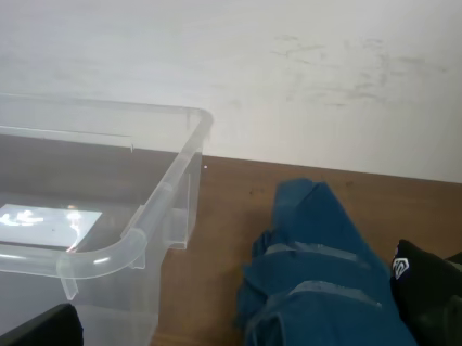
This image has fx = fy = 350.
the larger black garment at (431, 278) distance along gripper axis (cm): 18
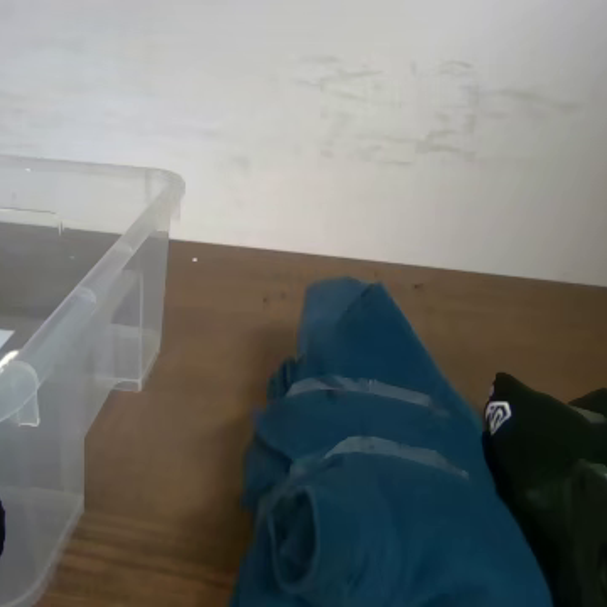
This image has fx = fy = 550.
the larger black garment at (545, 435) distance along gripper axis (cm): 17
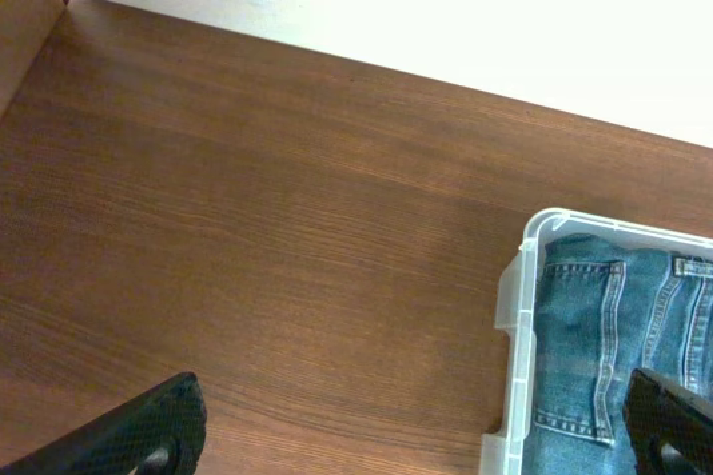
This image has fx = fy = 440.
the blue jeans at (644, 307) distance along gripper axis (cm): 22
